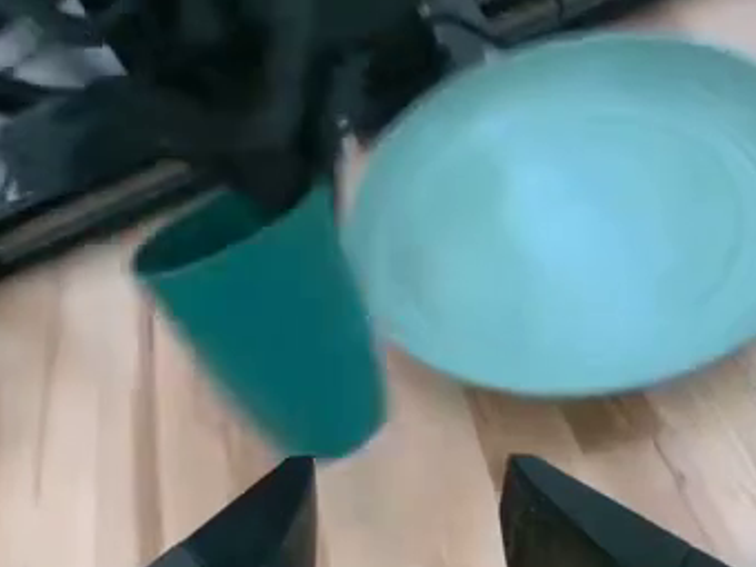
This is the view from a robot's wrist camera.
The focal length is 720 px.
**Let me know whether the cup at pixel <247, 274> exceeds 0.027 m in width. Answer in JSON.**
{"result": true}

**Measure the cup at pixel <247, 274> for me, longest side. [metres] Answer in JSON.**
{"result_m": 0.107}

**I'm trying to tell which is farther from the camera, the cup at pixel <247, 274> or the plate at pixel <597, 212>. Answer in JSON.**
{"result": "plate"}

